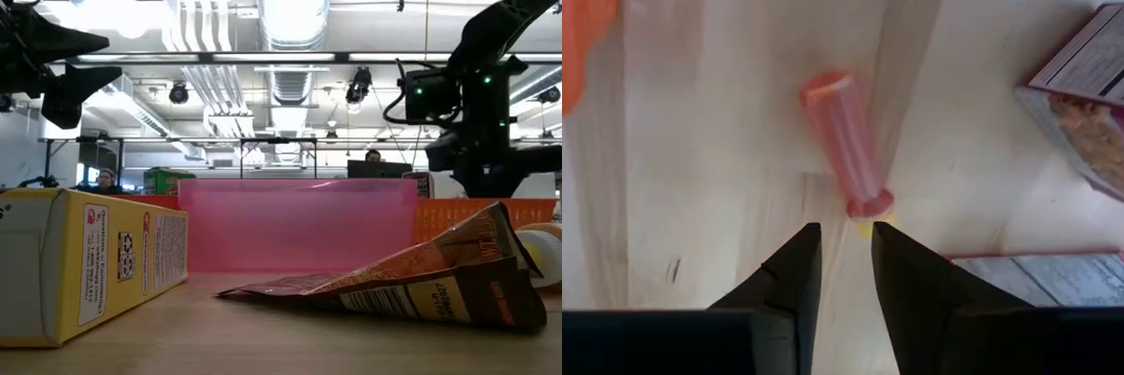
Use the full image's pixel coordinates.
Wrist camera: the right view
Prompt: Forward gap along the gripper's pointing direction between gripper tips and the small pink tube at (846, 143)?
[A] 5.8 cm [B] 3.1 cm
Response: B

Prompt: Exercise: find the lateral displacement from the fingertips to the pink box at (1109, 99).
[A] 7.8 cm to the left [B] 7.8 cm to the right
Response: B

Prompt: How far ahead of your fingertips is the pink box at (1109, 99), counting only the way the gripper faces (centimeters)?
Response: 1.1 cm.

